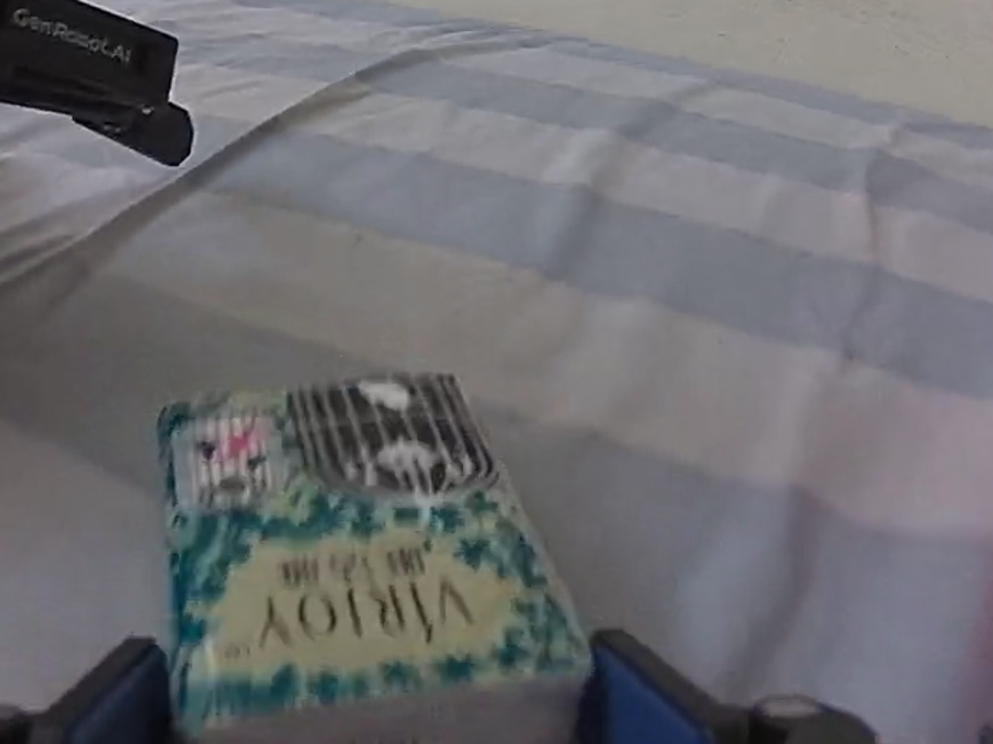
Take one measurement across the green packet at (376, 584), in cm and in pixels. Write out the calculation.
Physical size: about 4.7 cm
Opposite edges: (171, 607), (550, 565)
Size in pixels = sqrt((550 - 171)^2 + (607 - 565)^2) = 381 px
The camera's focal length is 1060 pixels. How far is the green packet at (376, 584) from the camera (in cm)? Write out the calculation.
Depth = focal length * physical size / size in pixels = 1060 * 4.7 / 381 = 13.1 cm
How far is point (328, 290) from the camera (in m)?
0.244
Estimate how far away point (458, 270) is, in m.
0.253
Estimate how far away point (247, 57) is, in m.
0.432
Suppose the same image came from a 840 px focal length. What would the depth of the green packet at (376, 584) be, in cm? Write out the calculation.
Depth = focal length * physical size / size in pixels = 840 * 4.7 / 381 = 10.4 cm
